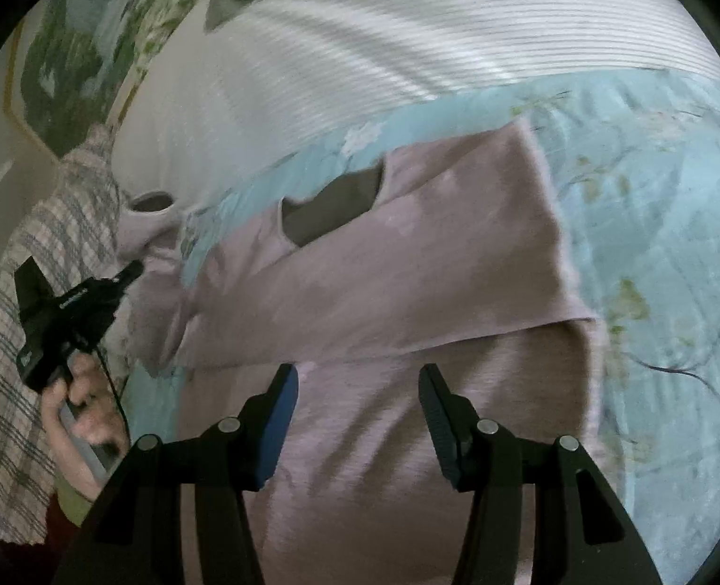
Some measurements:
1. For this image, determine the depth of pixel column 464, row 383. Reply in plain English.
Pixel column 464, row 383 lies at roughly 6.6 inches from the camera.
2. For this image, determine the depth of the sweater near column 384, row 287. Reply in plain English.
The sweater near column 384, row 287 lies at roughly 9.8 inches from the camera.
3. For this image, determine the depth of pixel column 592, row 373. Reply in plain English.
Pixel column 592, row 373 lies at roughly 4.7 inches from the camera.
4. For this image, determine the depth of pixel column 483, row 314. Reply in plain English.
Pixel column 483, row 314 lies at roughly 7.0 inches from the camera.
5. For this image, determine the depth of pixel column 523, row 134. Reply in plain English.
Pixel column 523, row 134 lies at roughly 7.8 inches from the camera.
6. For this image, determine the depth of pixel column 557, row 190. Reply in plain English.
Pixel column 557, row 190 lies at roughly 7.1 inches from the camera.
